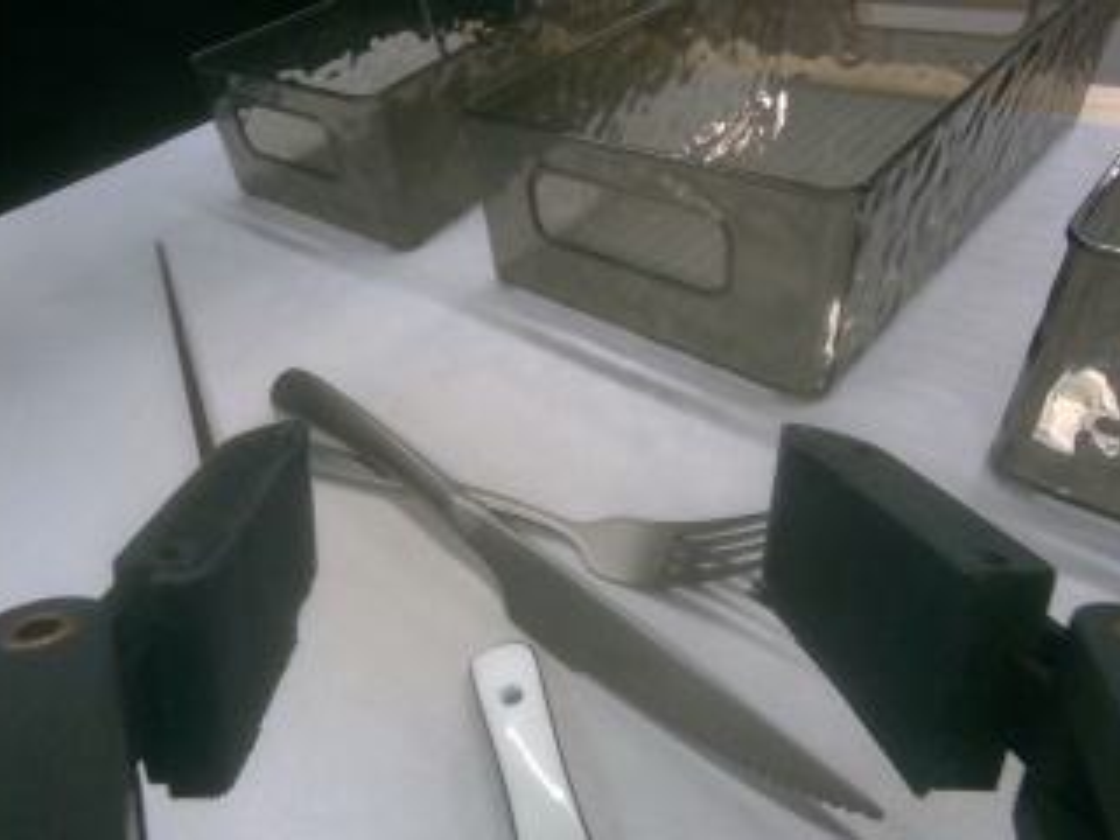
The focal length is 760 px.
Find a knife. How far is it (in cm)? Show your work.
Location: (572, 621)
Edges: (544, 643), (591, 582)
Size in pixels = √((591 − 544)² + (643 − 582)²) = 77 px
Real size ≈ 2.1 cm
Distance = focal length × real size / size in pixels = 760 × 2.1 / 77 = 20.7 cm
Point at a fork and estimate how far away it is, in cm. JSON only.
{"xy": [645, 551], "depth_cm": 22.0}
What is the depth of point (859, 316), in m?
0.243
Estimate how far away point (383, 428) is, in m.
0.270
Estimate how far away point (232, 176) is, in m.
0.472
